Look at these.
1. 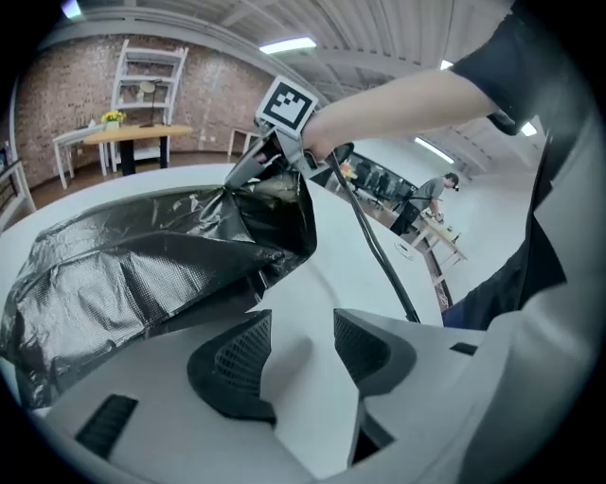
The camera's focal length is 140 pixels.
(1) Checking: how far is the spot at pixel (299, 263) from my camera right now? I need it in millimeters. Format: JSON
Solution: {"value_mm": 173}
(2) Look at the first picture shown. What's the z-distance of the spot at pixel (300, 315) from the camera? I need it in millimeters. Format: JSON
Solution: {"value_mm": 128}
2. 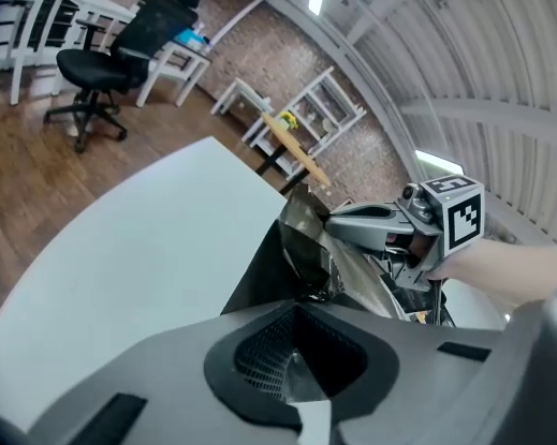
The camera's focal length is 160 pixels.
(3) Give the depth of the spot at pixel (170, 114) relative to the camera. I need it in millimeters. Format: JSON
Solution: {"value_mm": 1554}
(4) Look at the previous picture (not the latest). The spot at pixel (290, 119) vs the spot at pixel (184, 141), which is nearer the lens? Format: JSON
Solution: {"value": "spot at pixel (290, 119)"}
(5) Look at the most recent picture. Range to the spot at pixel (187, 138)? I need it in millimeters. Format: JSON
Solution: {"value_mm": 1561}
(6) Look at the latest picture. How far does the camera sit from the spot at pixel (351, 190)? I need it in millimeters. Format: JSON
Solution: {"value_mm": 3887}
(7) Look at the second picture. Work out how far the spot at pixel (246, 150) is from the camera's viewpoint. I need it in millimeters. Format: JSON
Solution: {"value_mm": 2571}
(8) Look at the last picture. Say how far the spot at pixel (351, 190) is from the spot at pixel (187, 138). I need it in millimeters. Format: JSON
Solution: {"value_mm": 3729}
